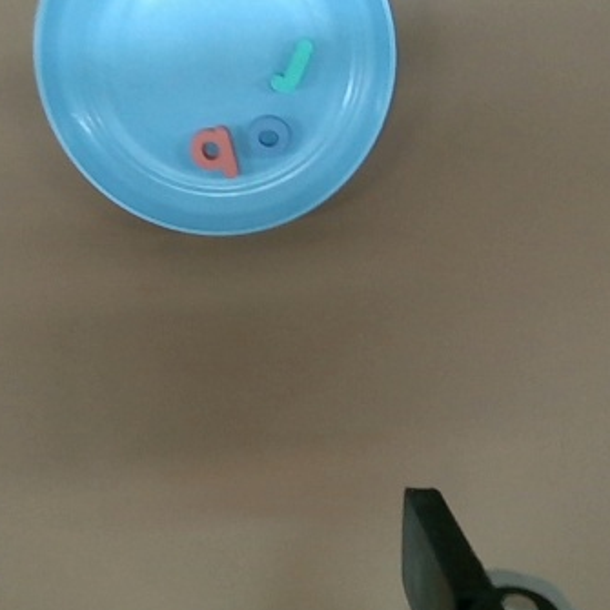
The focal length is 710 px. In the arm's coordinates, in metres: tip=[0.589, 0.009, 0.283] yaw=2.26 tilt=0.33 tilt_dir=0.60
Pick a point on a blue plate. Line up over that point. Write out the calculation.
Blue plate: at (213, 28)
Where the gripper would land: (237, 150)
Gap right in the image ≈ -0.011 m
Gap up in the image ≈ 0.070 m
Image right, in the arm's axes = (cos(yaw), sin(yaw)) = (cos(2.26), sin(2.26)) = (-0.636, 0.772)
Image up, in the arm's axes = (-sin(yaw), cos(yaw)) = (-0.772, -0.636)
Move = gap right × image right + gap up × image up = -0.011 × (-0.636, 0.772) + 0.070 × (-0.772, -0.636) = (-0.047, -0.053) m
New position = tip + move = (0.589, 0.009) + (-0.047, -0.053) = (0.542, -0.044) m
Distance to move = √((-0.047)² + (-0.053)²) = 0.071 m
Lined up already (within 0.02 m)? 0.071 ≥ 0.02, so no
